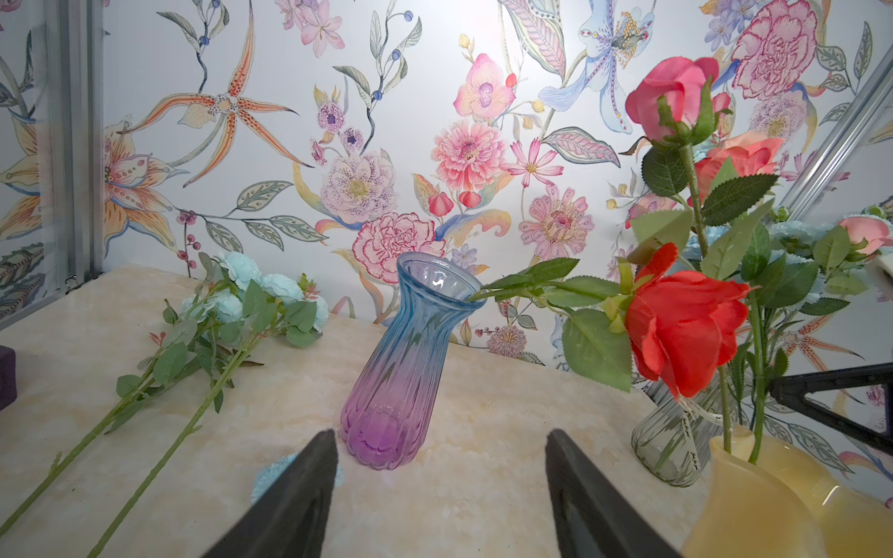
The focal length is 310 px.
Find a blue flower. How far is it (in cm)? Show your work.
Pixel: (240, 266)
Edge pixels: (229, 252), (250, 280)
Apparent span = √((250 - 229)² + (280 - 252)²) = 35 px
Real span ≈ 4.5 cm
Depth = focal length × real span / apparent span = 310 × 4.5 / 35 = 39.9 cm
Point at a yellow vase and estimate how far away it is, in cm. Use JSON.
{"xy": [779, 510], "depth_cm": 19.4}
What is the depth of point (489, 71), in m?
0.480
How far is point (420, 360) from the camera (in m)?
0.321
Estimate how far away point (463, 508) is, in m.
0.353
